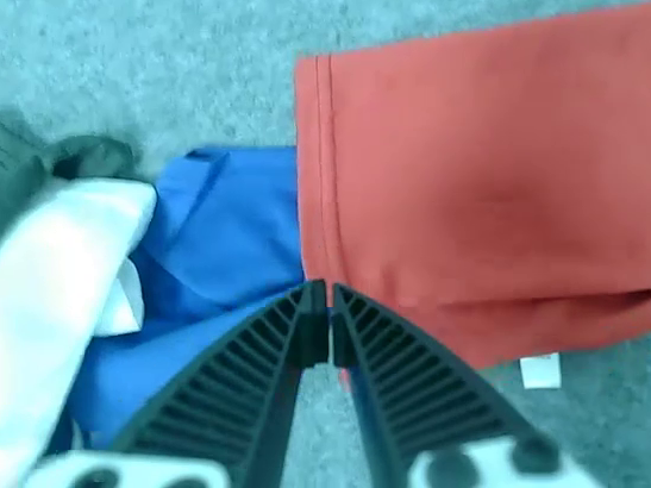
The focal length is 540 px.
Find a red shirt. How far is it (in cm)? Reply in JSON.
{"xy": [515, 167], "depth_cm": 24.1}
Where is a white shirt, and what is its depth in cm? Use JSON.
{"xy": [51, 275], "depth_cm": 22.3}
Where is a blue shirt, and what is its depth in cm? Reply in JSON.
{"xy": [219, 262], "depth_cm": 25.6}
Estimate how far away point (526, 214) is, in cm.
23.3
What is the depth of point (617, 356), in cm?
22.1
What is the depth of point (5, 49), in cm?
33.0
